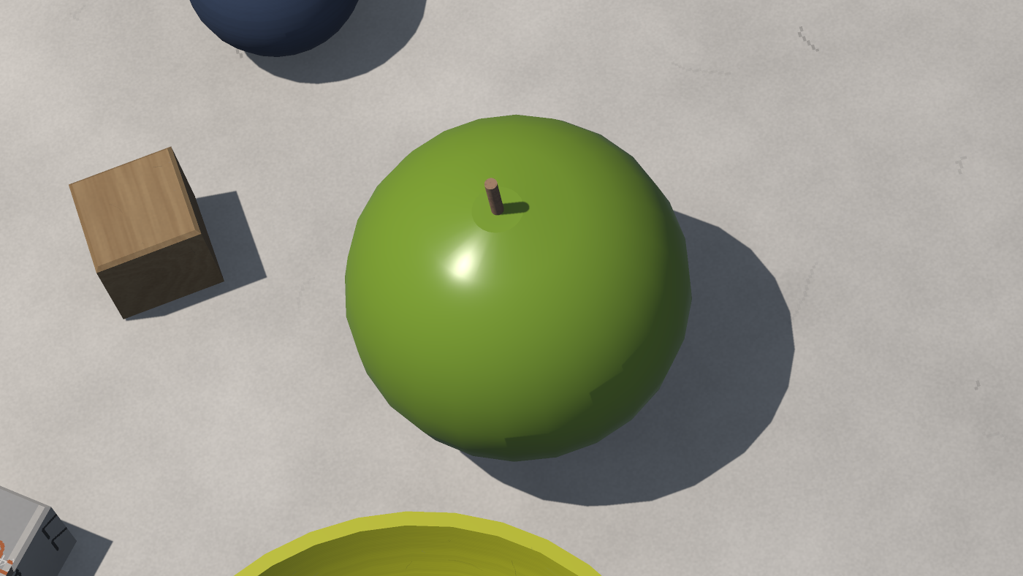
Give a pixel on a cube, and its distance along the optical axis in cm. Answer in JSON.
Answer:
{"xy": [145, 233], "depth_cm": 53.7}

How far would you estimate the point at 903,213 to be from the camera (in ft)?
1.784

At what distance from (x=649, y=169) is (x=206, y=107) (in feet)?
0.350

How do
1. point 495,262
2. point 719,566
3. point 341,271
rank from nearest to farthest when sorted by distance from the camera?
point 495,262 → point 719,566 → point 341,271

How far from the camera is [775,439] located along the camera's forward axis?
52.3cm

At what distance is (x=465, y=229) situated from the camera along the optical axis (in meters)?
0.480

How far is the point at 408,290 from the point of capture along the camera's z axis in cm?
48.2

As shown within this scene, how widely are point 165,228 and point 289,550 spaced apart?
0.088m

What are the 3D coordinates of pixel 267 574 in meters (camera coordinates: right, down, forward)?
(-0.048, 0.056, 0.487)

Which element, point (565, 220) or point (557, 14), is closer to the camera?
point (565, 220)

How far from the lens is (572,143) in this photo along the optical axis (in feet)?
1.617

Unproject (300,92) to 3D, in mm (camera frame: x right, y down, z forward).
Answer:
(-49, -46, 578)

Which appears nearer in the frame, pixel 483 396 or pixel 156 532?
pixel 483 396

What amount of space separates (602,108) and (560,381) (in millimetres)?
105

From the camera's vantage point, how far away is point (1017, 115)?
552 mm

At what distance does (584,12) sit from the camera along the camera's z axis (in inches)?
22.79

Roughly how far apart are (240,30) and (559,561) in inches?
6.07

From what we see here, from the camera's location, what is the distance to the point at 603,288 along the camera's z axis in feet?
1.571
